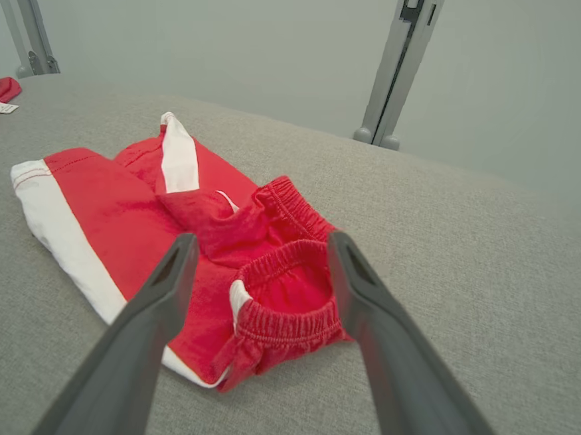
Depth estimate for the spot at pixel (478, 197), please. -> 38.9 cm
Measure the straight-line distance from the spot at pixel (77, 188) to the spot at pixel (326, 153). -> 28.0 cm
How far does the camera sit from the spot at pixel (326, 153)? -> 41.4 cm
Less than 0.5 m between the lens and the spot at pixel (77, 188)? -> yes
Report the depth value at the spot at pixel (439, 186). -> 39.5 cm
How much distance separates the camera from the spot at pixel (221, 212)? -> 22.8 cm
